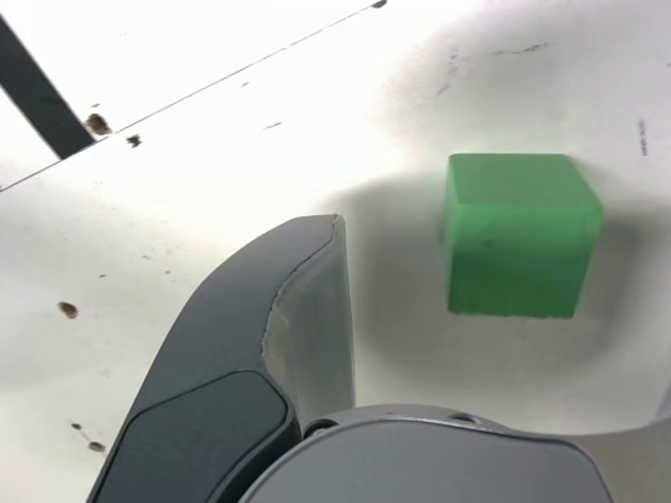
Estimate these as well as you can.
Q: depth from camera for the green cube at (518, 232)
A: 0.132 m.
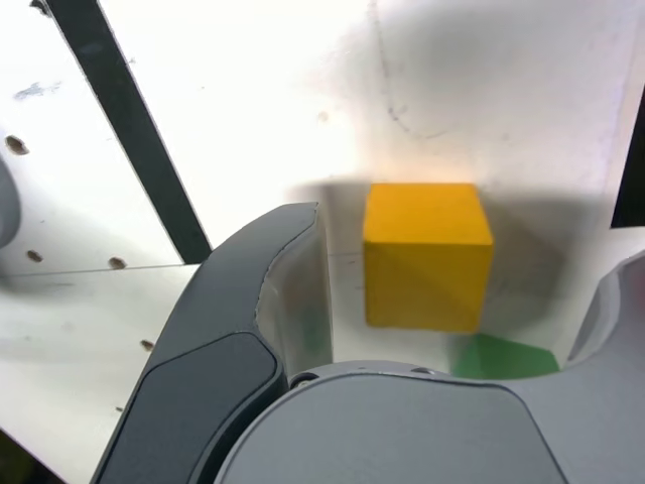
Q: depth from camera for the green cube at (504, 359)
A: 0.188 m.
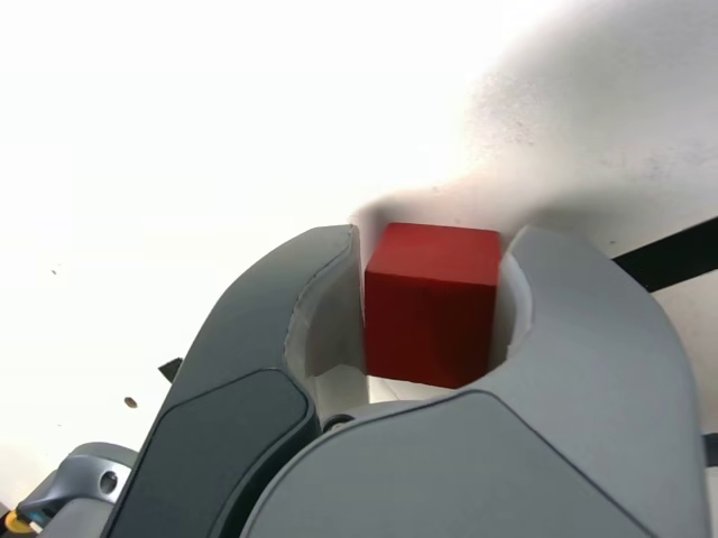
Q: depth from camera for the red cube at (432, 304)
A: 0.122 m.
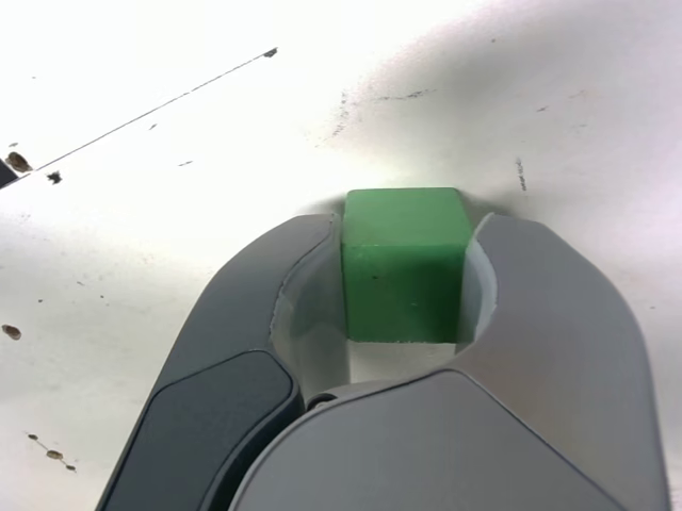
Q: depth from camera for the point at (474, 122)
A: 0.139 m.
